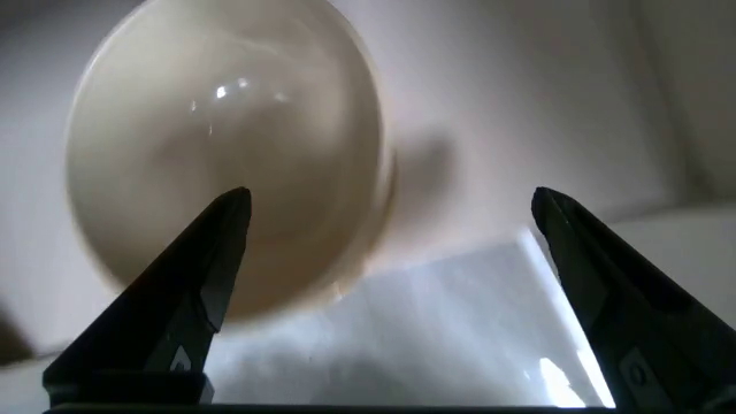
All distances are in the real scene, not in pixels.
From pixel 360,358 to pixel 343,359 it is 1.1 inches.
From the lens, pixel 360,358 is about 23.9 inches away.
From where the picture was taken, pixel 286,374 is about 24.9 inches away.
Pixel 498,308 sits 22.3 inches from the camera.
